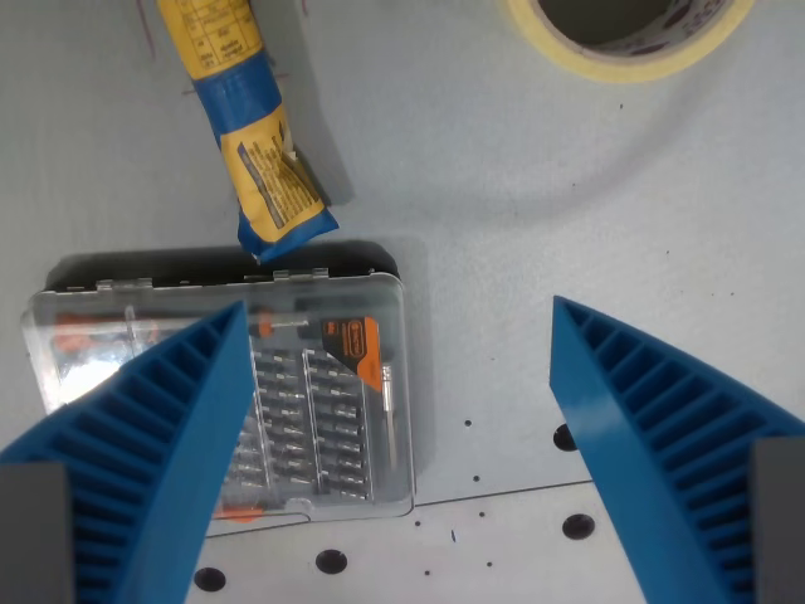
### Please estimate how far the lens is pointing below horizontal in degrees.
66

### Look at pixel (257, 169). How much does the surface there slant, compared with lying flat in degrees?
6

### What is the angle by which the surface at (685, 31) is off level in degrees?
85

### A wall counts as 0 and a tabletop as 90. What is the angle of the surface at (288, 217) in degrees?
62

